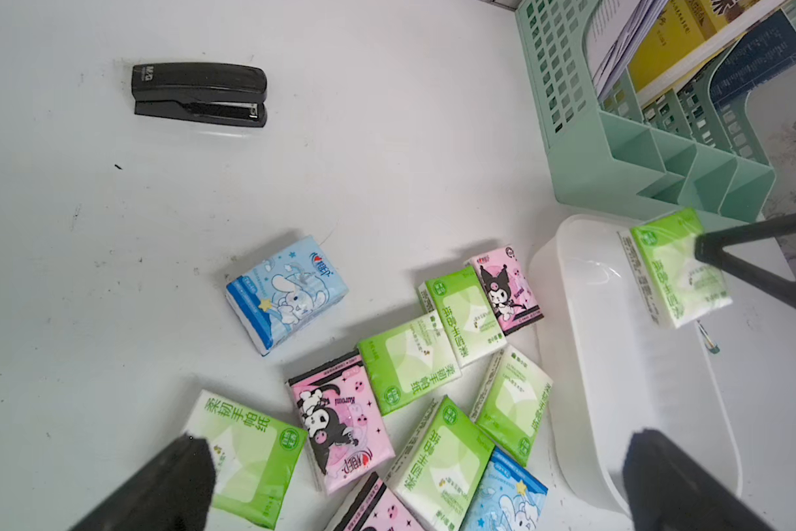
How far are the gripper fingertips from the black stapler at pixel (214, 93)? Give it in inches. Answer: About 13.6 inches.
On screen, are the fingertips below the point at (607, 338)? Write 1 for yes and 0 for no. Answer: 1.
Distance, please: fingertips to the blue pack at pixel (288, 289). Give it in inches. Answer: About 10.0 inches.
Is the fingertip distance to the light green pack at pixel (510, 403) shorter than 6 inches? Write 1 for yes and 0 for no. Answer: 0
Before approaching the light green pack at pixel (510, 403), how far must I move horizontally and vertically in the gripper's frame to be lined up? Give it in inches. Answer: Right: 2.8 inches, down: 8.2 inches.
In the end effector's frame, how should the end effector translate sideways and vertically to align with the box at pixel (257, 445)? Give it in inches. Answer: Left: 4.1 inches, down: 6.4 inches.
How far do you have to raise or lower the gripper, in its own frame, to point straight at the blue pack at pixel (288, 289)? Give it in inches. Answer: Down: 4.5 inches.
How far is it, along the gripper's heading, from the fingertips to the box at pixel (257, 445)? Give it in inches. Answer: About 4.7 inches.
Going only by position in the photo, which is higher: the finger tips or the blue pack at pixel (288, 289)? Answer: The blue pack at pixel (288, 289).
